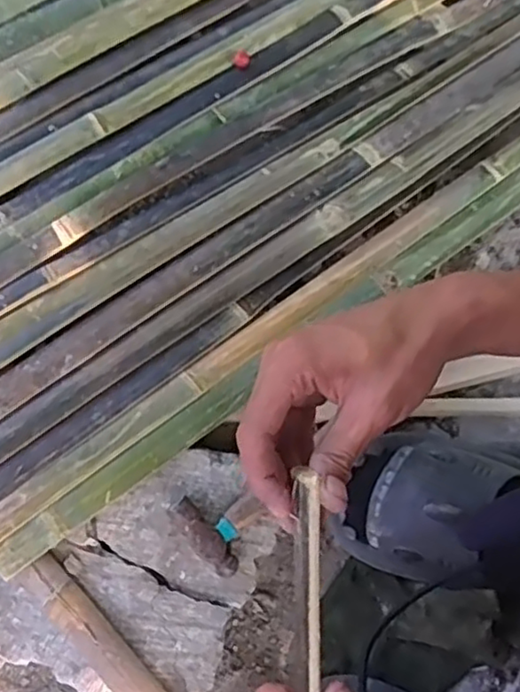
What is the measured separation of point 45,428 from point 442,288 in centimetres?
36.6

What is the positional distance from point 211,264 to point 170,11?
302mm

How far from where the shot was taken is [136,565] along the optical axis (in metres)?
0.57

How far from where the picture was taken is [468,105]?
0.76 metres

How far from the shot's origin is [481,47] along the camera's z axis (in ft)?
2.62

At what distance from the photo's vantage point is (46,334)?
599mm

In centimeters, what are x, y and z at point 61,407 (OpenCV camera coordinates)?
(-18.0, 5.9, 58.6)

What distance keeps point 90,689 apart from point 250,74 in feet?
2.06

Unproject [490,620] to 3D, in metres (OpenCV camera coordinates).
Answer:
(0.200, 0.246, 0.590)

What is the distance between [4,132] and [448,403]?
518mm

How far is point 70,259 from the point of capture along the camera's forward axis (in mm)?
641

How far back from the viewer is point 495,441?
68.4cm

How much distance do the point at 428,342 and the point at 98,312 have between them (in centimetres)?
34.5

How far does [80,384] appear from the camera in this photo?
59.3 centimetres

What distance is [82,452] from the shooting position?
0.58m

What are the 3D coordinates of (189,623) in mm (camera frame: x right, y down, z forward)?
(-63, 247, 560)

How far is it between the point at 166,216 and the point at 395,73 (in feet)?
1.00

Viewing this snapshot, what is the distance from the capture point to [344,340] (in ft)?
1.18
